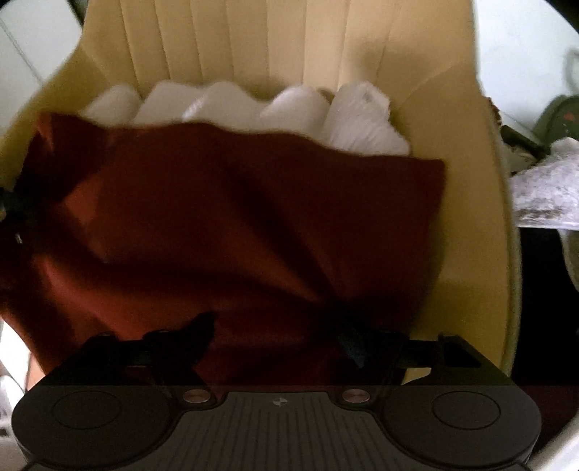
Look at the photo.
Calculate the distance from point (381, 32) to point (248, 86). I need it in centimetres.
Approximately 13.4 centimetres
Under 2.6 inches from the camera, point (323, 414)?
Yes
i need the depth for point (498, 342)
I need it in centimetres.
Approximately 8.6 centimetres
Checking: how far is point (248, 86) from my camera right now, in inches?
Approximately 8.7 inches
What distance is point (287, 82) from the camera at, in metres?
Approximately 0.203 metres
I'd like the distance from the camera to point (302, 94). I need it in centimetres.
Approximately 20.2 centimetres
